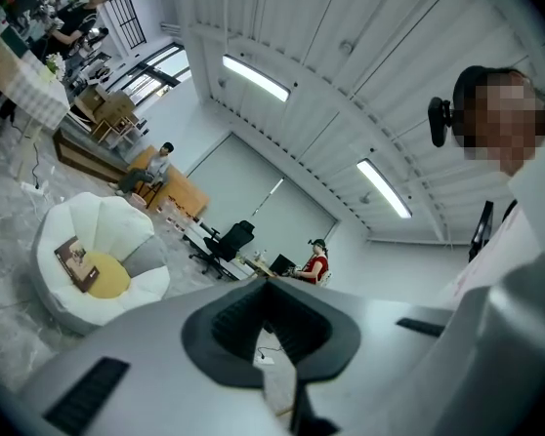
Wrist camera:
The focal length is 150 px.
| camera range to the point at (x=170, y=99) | 2.101 metres |
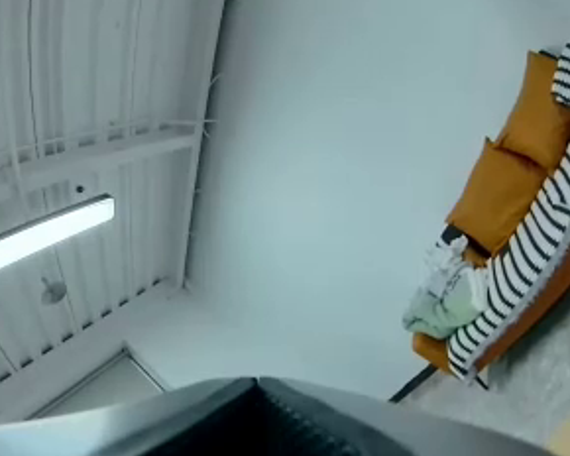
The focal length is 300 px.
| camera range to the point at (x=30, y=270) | 1.458 metres |
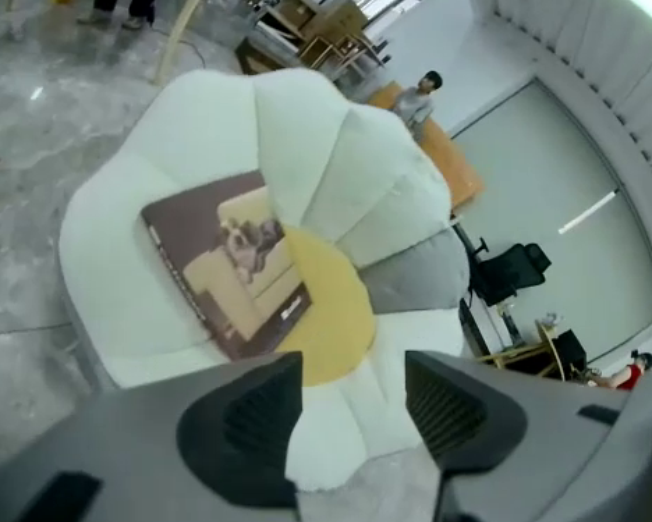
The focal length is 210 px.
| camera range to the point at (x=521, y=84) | 1.132 metres |
